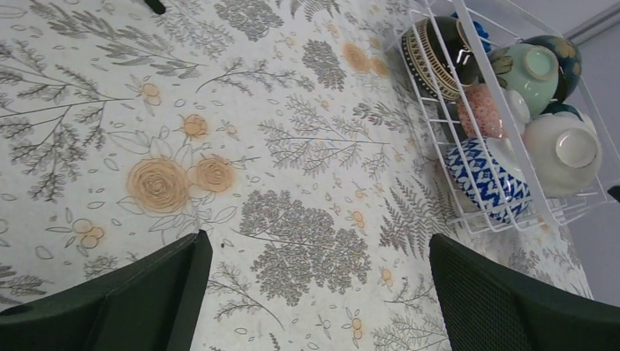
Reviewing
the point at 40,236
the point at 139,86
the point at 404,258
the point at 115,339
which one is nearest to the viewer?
the point at 115,339

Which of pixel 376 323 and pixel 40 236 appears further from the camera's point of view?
pixel 376 323

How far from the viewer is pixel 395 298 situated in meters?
0.343

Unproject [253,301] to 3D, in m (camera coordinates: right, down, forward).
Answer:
(-0.039, 0.087, 0.261)

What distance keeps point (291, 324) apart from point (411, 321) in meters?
0.133

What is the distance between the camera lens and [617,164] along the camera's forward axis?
686 millimetres

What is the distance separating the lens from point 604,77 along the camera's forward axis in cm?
71.8

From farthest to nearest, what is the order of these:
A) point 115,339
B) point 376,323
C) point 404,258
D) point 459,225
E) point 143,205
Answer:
1. point 459,225
2. point 404,258
3. point 376,323
4. point 143,205
5. point 115,339

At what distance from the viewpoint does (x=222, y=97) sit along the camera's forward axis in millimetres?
309

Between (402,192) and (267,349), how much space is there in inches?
8.87

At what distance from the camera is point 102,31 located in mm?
269

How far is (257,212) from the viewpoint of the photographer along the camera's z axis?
11.40 inches

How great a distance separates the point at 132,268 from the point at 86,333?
3.3 cm

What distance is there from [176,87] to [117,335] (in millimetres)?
235

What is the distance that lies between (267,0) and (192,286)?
1.111ft

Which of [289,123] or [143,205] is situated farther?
[289,123]

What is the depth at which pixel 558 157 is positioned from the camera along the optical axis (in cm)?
47.9

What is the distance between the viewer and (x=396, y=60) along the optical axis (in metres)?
0.507

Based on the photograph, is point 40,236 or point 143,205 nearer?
point 40,236

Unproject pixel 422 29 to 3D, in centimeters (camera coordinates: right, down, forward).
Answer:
(13.6, -17.5, 45.7)

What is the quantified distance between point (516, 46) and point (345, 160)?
362mm

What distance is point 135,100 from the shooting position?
0.264m

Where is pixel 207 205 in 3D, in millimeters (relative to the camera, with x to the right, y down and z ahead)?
(-71, 21, 267)
